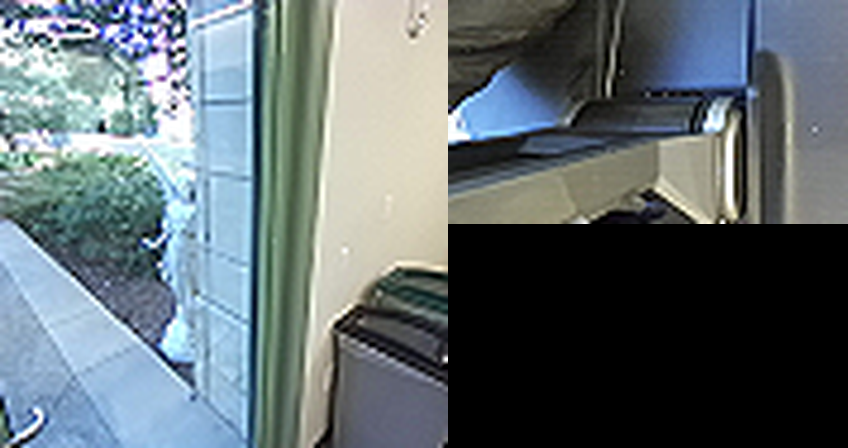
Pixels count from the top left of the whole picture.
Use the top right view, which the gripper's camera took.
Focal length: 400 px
(1) is the camera less than 60 centimetres away from point (564,120)
Return a boolean.
Solution: True
(2) Say which is more distant from the camera: point (537,98) or point (731,77). Answer in a sentence.
Solution: Of the pair point (537,98) and point (731,77), the one farther out is point (537,98).
(3) Which sits further from the lens, point (577,199) or point (613,46)? Answer in a sentence.
Solution: Between point (613,46) and point (577,199), the object deeper in the scene is point (613,46).
